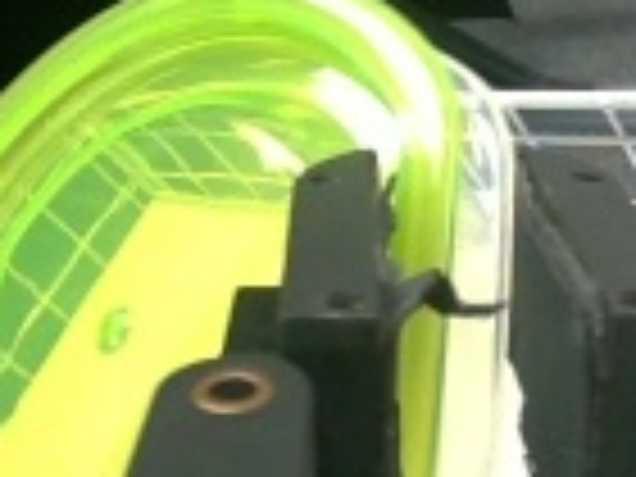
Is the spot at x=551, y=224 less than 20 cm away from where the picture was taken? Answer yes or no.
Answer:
Yes.
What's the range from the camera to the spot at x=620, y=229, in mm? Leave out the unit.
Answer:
90
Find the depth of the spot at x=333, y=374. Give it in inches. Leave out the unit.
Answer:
3.1
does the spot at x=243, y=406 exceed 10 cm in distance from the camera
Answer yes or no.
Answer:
No.
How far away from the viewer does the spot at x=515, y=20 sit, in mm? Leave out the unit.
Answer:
1664
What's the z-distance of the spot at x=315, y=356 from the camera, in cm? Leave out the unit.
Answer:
7.9
